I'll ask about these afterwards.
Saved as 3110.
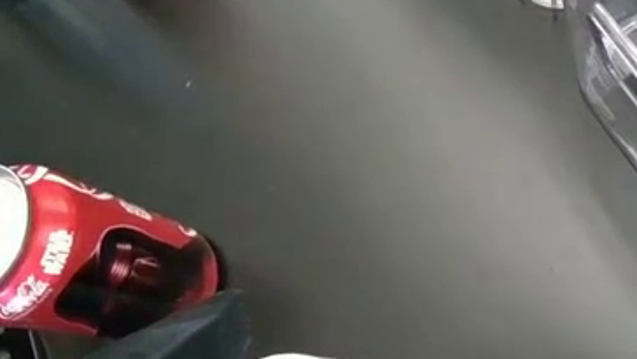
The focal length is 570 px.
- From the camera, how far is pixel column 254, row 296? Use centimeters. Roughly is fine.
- 31 cm.
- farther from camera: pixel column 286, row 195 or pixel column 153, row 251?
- Pixel column 286, row 195.
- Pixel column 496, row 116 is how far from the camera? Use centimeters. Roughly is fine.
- 29 cm.
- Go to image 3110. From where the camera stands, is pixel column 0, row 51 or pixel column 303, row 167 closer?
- Pixel column 303, row 167.
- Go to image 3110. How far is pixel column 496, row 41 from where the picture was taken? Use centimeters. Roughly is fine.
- 31 cm.
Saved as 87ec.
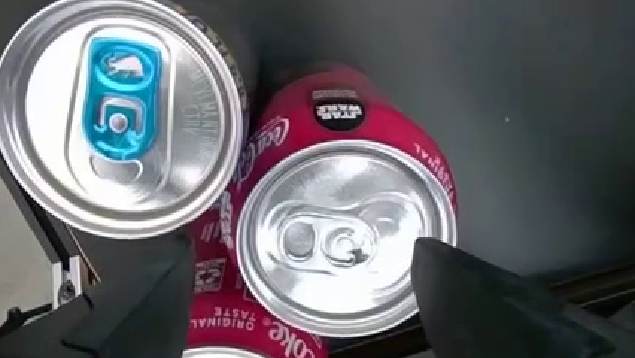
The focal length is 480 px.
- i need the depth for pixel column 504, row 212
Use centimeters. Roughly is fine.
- 26 cm.
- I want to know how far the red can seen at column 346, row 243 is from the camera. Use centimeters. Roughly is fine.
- 13 cm.
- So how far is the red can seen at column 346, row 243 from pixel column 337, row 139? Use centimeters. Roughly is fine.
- 3 cm.
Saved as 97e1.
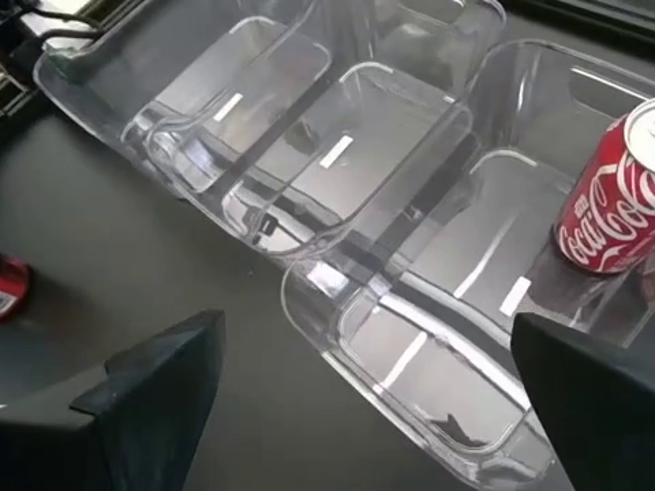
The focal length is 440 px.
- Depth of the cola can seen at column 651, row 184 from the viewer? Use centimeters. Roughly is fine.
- 23 cm.
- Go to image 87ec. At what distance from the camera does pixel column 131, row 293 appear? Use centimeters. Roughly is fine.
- 7 cm.
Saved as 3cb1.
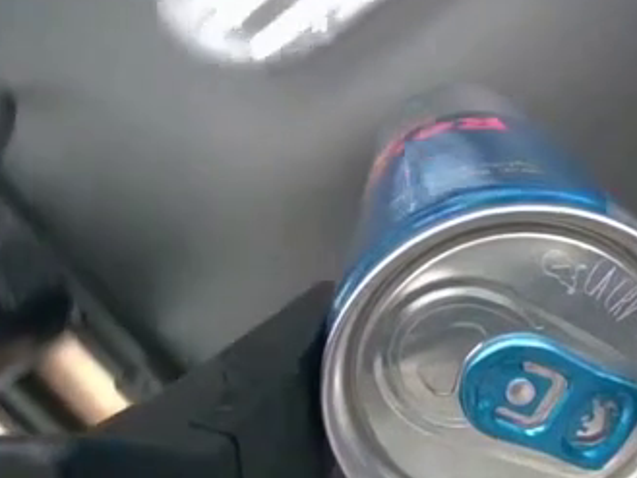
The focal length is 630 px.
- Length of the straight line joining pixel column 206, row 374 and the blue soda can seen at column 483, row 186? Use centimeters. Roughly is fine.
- 4 cm.
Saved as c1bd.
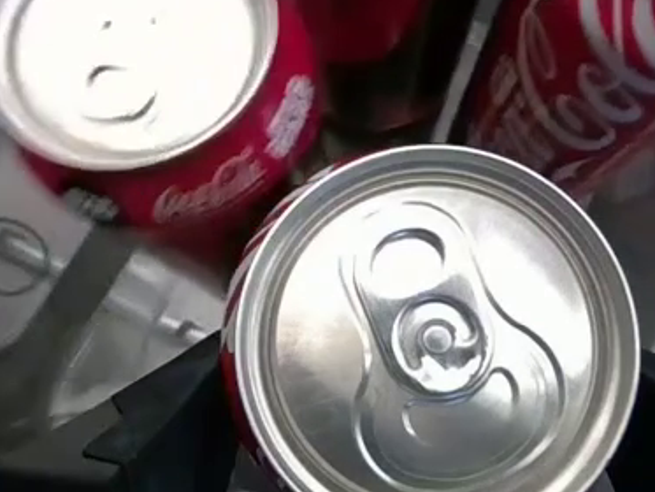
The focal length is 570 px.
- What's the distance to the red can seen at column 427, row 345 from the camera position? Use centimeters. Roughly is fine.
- 8 cm.
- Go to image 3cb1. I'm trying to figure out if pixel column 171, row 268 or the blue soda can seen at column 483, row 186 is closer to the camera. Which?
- The blue soda can seen at column 483, row 186.
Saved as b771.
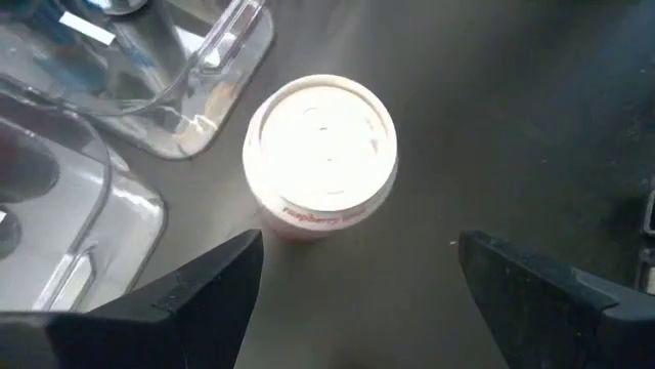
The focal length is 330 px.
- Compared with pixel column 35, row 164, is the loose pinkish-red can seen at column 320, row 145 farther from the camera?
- No.
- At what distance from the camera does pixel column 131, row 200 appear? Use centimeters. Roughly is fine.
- 22 cm.
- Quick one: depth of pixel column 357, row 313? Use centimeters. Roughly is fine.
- 23 cm.
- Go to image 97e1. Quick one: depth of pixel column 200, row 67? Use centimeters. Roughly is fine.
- 53 cm.
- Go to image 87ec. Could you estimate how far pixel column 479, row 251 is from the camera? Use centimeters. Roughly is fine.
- 27 cm.
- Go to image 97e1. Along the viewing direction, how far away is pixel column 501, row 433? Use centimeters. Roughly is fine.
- 30 cm.
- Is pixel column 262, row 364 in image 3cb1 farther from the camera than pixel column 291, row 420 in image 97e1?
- No.
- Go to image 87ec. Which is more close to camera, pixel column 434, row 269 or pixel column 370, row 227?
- Pixel column 434, row 269.
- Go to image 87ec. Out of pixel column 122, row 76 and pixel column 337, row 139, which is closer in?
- Pixel column 122, row 76.
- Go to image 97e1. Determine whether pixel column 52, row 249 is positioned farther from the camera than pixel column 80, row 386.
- Yes.
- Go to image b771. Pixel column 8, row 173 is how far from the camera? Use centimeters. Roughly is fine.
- 21 cm.
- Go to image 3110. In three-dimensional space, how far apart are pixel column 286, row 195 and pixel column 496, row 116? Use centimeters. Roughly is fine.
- 12 cm.
